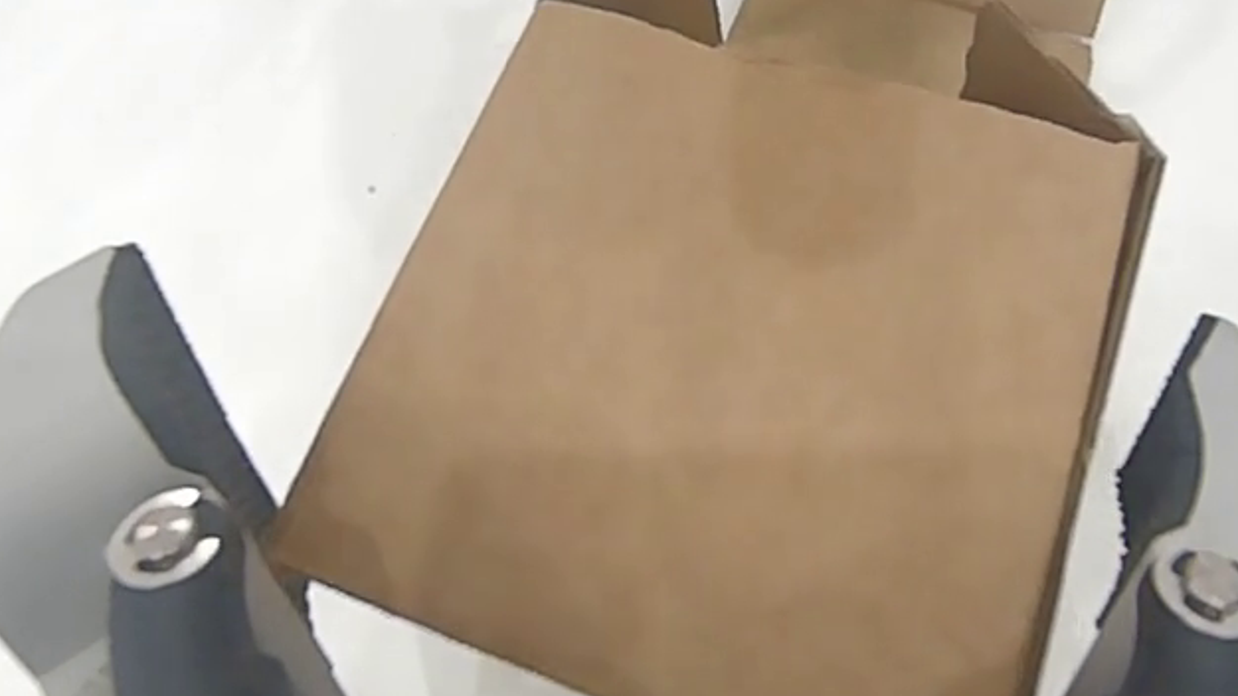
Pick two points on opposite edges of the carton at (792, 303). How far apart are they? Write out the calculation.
Actual size ≈ 7.8 cm
Endpoints: (453, 168), (1095, 425)
Size in pixels = √((1095 - 453)² + (425 - 168)²) = 692 px
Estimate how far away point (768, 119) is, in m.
0.11
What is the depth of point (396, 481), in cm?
9.8
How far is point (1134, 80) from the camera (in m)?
0.21
